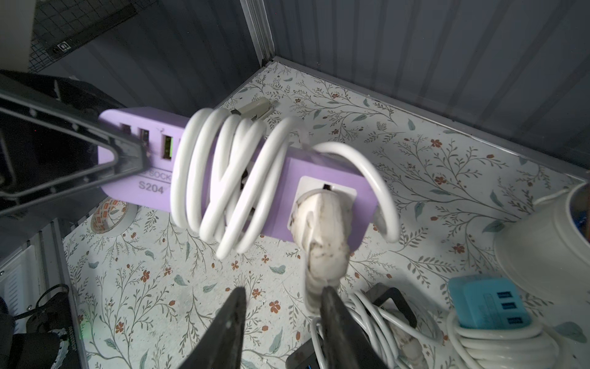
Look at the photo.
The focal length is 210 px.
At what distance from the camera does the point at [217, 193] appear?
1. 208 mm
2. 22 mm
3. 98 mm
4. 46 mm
3. 98 mm

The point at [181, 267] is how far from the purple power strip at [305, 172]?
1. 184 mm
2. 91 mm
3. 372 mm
3. 372 mm

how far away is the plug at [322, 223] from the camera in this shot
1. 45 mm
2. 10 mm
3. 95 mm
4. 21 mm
3. 95 mm

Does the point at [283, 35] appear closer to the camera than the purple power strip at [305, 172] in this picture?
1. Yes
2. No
2. No

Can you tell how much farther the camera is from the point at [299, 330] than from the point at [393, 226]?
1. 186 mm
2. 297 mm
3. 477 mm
1. 186 mm

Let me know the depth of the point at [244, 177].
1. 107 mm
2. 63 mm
1. 107 mm

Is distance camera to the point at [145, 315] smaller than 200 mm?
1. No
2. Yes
1. No

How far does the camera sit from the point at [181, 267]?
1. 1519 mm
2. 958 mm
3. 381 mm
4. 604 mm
3. 381 mm

